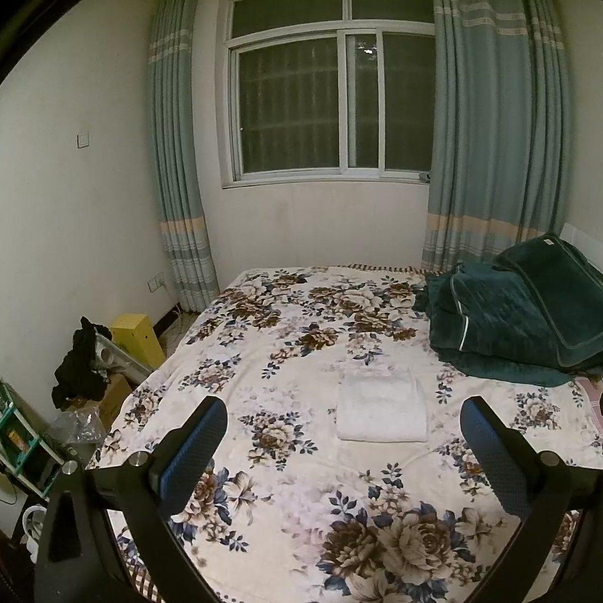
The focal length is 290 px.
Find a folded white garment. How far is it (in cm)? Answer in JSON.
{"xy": [382, 406], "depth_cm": 77.4}
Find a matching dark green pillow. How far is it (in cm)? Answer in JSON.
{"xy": [567, 297], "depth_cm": 79.1}
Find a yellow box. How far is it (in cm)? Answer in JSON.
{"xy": [138, 339], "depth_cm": 130.7}
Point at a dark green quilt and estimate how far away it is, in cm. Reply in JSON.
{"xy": [526, 316], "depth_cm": 82.8}
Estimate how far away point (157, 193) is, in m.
1.489
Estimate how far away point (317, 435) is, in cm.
69.5
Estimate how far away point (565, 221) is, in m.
1.177
